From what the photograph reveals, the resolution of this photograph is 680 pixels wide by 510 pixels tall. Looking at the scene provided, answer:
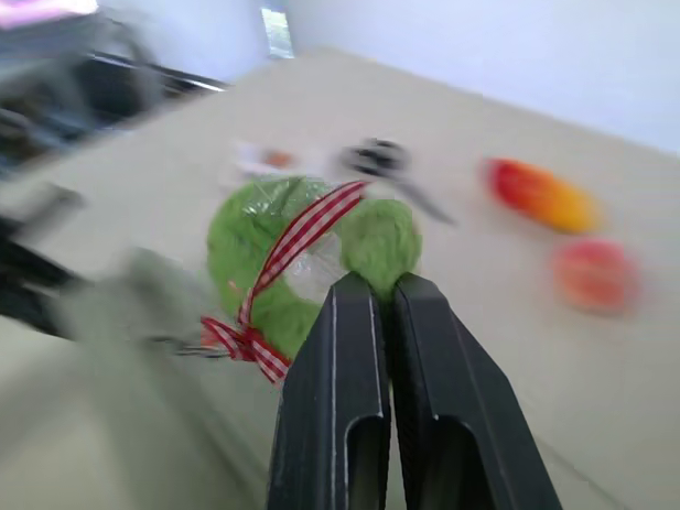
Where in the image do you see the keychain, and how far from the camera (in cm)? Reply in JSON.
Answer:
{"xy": [308, 259], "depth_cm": 13.1}

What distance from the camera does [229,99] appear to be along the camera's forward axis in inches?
29.99

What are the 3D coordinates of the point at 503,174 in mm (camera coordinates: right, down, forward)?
(168, -83, 446)

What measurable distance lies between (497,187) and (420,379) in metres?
0.43

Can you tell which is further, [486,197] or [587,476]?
[486,197]

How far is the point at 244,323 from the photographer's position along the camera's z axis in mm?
140

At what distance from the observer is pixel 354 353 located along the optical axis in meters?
0.07

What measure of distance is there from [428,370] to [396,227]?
0.121 ft

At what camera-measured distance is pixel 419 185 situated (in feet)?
1.67

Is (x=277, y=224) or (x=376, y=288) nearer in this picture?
(x=376, y=288)

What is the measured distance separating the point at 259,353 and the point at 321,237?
42 mm

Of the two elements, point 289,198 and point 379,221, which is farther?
point 289,198

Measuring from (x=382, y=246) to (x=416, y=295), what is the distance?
0.048ft

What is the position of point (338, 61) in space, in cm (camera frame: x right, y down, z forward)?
(-0.2, -36.7, 81.6)

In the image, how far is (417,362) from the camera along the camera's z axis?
6.6 cm

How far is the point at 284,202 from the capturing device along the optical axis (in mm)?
149

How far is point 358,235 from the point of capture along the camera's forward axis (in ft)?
0.32

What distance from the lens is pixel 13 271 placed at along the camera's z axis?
0.841 feet
